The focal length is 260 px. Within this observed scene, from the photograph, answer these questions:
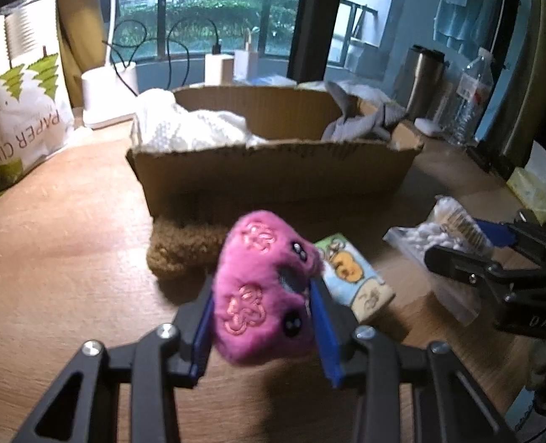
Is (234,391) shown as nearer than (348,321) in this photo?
No

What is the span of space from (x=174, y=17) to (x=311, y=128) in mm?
414

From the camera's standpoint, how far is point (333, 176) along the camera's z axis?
21.6 cm

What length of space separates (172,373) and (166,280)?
0.366ft

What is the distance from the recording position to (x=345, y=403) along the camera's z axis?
0.124 meters

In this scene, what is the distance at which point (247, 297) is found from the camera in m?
0.098

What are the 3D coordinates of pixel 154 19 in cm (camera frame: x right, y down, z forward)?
(-24.4, -42.6, 37.2)

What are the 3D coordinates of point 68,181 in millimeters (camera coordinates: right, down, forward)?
(-222, -44, 213)

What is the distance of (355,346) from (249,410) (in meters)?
0.088

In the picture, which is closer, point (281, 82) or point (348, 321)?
point (348, 321)

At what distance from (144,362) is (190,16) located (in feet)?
2.033

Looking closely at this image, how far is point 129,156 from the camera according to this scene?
0.498 ft

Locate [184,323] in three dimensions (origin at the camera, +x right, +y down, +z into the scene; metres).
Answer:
(-0.031, 0.036, 0.081)

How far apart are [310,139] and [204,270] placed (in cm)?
22.8

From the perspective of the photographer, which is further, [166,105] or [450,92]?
[450,92]

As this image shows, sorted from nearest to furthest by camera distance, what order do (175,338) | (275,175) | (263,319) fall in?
(175,338) < (263,319) < (275,175)

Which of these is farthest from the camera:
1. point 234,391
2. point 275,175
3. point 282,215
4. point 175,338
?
point 282,215

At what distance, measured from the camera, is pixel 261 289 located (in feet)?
0.327

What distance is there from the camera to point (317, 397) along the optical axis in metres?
0.126

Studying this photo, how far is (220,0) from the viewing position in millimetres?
440

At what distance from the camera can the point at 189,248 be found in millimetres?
156

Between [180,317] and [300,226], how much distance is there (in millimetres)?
147

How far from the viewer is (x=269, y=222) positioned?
0.122 meters
